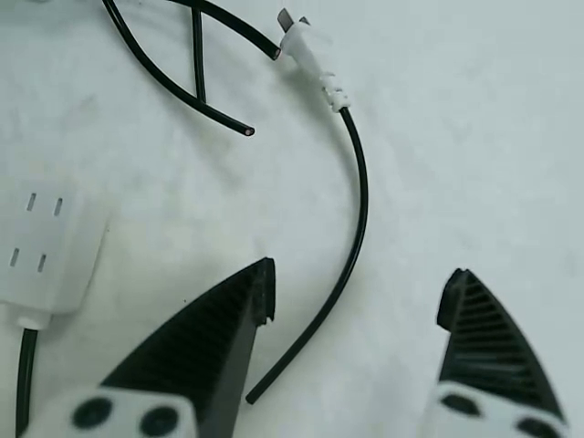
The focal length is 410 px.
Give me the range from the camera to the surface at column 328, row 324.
Approx. 6.3 inches
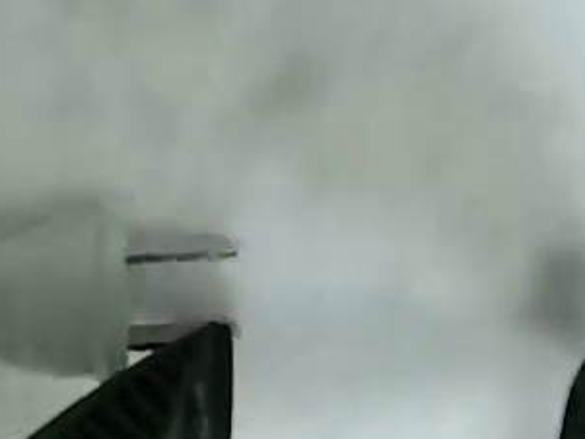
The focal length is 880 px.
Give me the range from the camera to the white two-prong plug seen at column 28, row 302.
Approx. 4.9 inches
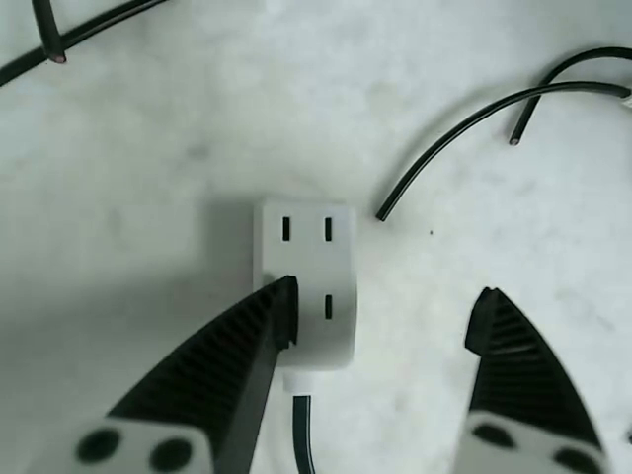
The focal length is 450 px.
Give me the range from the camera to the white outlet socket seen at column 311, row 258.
Approx. 5.4 inches
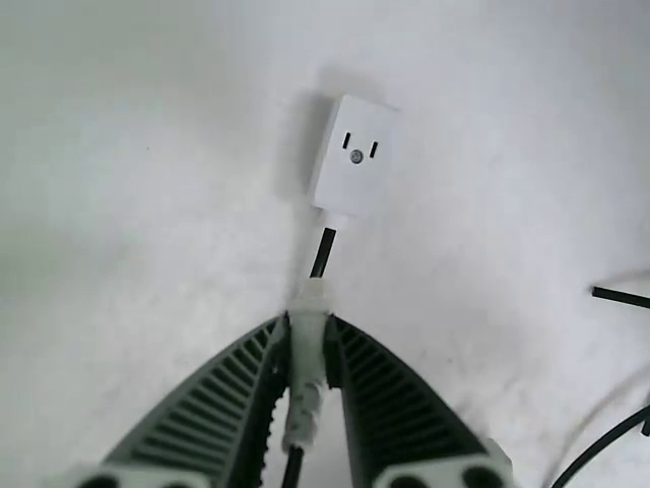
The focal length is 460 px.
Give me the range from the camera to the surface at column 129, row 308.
Approx. 7.6 inches
